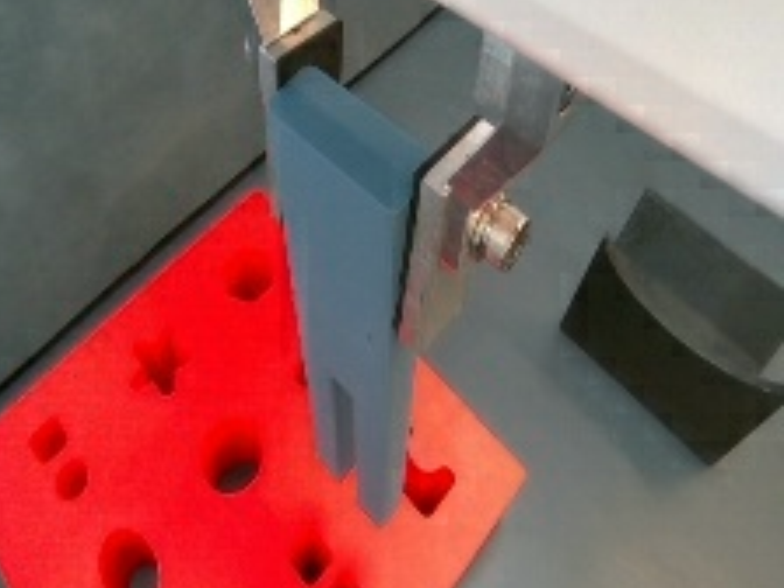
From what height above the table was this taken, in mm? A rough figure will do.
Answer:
332
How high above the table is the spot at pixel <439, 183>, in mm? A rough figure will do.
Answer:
256
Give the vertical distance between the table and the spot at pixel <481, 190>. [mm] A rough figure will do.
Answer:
257
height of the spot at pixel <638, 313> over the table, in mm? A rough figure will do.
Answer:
51
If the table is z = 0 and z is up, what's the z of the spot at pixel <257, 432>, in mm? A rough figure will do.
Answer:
45
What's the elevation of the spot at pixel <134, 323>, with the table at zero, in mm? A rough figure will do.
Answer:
49
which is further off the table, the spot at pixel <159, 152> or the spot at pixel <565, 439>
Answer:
spot at pixel <159, 152>
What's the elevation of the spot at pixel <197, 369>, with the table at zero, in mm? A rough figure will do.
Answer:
49
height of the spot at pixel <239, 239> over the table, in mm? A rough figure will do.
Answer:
51
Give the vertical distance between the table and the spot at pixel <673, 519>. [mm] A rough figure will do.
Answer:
0
